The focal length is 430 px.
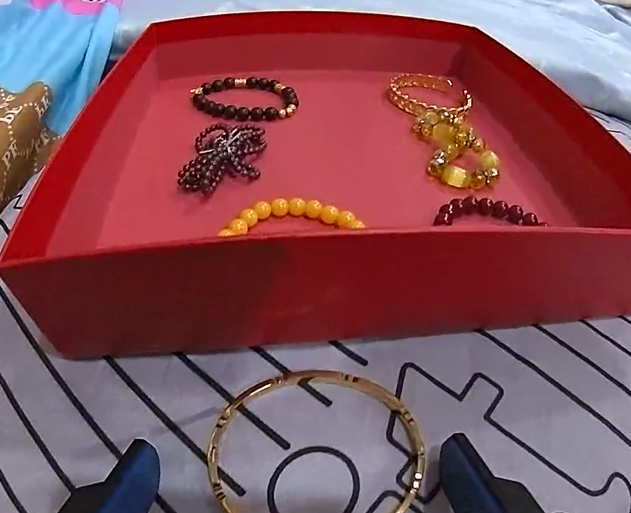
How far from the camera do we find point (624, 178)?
0.524 ft

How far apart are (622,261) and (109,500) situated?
0.549ft

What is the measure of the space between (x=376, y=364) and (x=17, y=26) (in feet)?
1.27

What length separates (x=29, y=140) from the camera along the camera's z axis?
230 mm

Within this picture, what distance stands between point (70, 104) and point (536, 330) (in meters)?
0.32

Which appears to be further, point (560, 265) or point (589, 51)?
point (589, 51)

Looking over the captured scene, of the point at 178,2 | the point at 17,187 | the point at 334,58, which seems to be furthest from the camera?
the point at 178,2

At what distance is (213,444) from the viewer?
0.11 m

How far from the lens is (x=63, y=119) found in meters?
0.27

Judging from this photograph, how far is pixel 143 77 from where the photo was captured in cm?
24.2

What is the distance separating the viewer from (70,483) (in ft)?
0.32

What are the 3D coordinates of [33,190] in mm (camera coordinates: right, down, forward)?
(-89, -25, 116)

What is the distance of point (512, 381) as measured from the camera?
13.0 centimetres

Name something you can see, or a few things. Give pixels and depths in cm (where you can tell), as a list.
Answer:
- gold chain bracelet (427,90)
- red tray (331,288): 11.6 cm
- gold bangle (216,453)
- pale blue blanket (539,11): 48.5 cm

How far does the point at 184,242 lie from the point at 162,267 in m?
0.01

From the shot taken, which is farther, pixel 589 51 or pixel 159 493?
pixel 589 51

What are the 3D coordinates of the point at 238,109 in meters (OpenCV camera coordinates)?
(-0.044, -0.088, 0.240)

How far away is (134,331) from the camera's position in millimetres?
120
